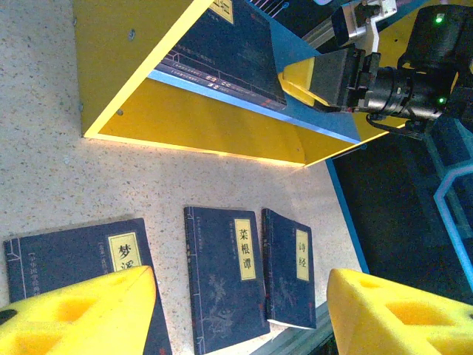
**What is the vector from the point where the gripper's fingertips close together to the navy book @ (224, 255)? Camera axes: x right, y down, z forward. Unit: millimeters.**
[-19, 78, 321]

**State the position of the yellow label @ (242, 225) relative to the fingertips of the gripper as x, y, z values in millimeters, with the camera axes being x right, y down, z forward.**
[8, 42, 364]

